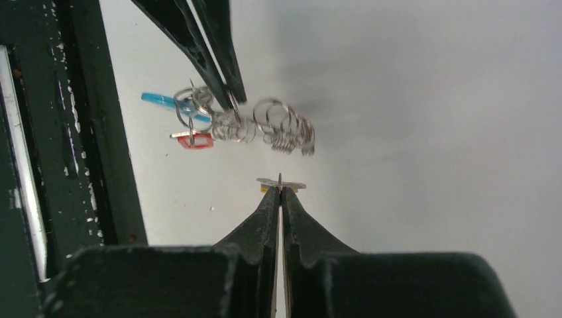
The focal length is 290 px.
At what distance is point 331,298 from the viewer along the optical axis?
3.1 cm

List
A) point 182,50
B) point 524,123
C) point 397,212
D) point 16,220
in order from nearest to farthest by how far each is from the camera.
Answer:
point 182,50 → point 16,220 → point 397,212 → point 524,123

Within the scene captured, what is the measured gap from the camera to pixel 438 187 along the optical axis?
36.4 centimetres

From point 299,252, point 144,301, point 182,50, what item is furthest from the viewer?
point 182,50

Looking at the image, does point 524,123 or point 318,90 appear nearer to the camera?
point 318,90

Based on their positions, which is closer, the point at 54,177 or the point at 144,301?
the point at 144,301

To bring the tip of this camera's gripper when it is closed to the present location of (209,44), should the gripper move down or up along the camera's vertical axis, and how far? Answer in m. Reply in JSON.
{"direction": "up", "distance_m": 0.065}

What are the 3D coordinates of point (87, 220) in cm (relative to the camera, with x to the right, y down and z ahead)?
(-19.8, 6.1, 28.4)

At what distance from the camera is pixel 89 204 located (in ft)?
0.935

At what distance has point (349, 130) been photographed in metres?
0.344

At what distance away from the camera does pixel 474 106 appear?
0.380m

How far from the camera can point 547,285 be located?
1.275 feet

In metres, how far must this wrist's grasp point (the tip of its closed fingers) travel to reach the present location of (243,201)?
0.174

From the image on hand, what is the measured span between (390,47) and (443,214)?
0.225 meters

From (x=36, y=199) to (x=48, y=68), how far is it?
0.429ft

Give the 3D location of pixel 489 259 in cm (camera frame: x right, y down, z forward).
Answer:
(27.3, 13.3, 37.4)

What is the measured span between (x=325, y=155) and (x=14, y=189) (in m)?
0.316

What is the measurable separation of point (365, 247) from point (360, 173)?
89 millimetres

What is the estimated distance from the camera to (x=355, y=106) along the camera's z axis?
347mm

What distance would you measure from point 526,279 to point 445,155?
0.677 feet

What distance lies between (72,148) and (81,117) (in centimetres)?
3.3

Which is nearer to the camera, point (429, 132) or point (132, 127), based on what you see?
point (132, 127)

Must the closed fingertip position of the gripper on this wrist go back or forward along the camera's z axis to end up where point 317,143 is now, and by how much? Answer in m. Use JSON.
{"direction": "forward", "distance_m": 0.185}

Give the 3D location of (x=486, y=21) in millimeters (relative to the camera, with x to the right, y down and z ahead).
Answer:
(280, -190, 390)

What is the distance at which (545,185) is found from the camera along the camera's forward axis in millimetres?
396

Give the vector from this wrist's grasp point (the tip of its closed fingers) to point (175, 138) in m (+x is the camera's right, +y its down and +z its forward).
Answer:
(-0.114, -0.040, 0.155)

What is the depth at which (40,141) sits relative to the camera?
0.279m
